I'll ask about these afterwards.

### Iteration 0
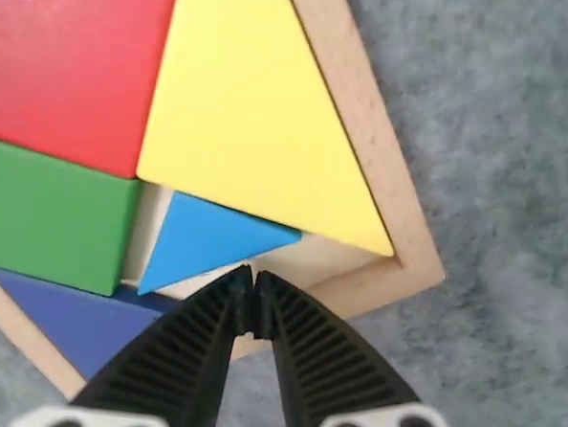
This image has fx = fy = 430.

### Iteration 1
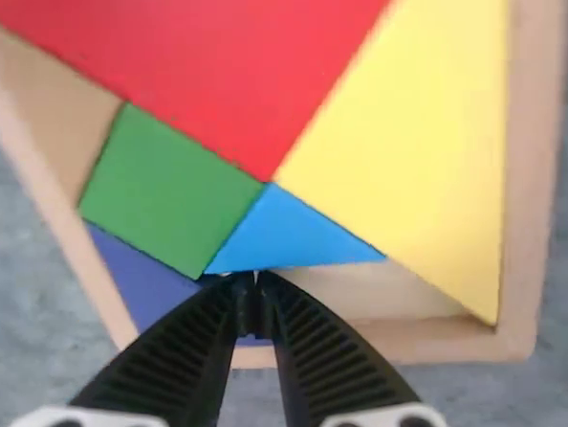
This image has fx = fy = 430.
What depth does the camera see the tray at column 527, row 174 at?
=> 110 mm
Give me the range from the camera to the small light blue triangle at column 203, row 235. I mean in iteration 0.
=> 124 mm
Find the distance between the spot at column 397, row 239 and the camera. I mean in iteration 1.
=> 122 mm
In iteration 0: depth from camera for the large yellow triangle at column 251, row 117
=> 110 mm
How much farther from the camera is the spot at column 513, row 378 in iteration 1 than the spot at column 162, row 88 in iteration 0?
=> 42 mm
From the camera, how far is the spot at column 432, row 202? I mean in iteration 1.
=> 115 mm
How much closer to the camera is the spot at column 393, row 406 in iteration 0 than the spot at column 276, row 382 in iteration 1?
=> 78 mm
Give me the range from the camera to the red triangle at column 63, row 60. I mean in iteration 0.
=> 102 mm
